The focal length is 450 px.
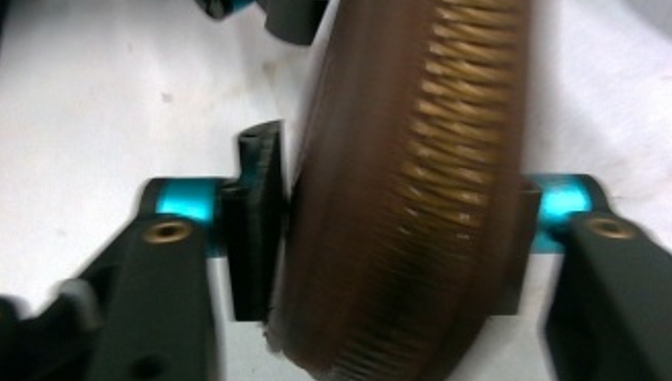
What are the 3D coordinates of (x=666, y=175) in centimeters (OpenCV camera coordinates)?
(9.3, -0.4, 12.6)

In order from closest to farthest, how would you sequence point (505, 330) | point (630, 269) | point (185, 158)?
point (630, 269) → point (505, 330) → point (185, 158)

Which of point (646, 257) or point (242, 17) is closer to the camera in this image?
point (646, 257)

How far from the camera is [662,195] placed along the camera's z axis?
0.12 metres

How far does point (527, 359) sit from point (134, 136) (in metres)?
0.16

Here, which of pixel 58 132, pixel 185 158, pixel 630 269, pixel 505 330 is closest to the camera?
pixel 630 269

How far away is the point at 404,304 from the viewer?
0.06 metres

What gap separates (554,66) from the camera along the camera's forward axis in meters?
0.15

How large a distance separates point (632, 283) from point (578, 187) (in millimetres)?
28

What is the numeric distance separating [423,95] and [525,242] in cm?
3.8

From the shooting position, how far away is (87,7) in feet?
0.82

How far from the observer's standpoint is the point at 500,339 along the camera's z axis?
0.11 metres

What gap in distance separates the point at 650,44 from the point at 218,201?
154mm

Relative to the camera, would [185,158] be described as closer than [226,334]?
No

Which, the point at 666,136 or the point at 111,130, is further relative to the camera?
the point at 111,130

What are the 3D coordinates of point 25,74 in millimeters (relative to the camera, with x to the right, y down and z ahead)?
(-164, -61, 229)

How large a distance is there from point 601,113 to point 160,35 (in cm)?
19.4

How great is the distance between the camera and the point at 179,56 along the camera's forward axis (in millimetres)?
206

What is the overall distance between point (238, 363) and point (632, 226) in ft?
0.33

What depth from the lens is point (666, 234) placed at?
0.12 meters

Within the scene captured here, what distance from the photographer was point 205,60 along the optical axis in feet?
0.65

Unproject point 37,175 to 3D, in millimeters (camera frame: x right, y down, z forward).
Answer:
(-127, -7, 186)

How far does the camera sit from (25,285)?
0.16 meters
